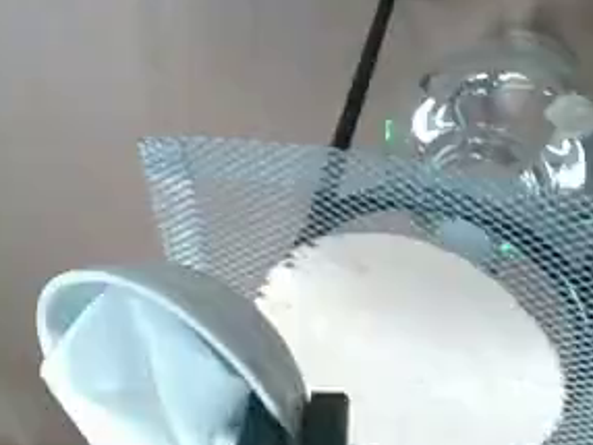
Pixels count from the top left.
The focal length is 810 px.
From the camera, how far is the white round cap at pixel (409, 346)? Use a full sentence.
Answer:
The range from the camera to the white round cap at pixel (409, 346) is 20.3 cm.
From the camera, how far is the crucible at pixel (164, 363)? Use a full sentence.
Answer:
The range from the camera to the crucible at pixel (164, 363) is 16.3 cm.
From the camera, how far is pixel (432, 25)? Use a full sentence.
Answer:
The range from the camera to pixel (432, 25) is 28.8 cm.
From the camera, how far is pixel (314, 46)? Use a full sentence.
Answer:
The range from the camera to pixel (314, 46) is 31.4 cm.
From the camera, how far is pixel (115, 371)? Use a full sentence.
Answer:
The range from the camera to pixel (115, 371) is 16.5 cm.
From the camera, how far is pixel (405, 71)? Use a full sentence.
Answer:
The range from the camera to pixel (405, 71) is 30.4 cm.
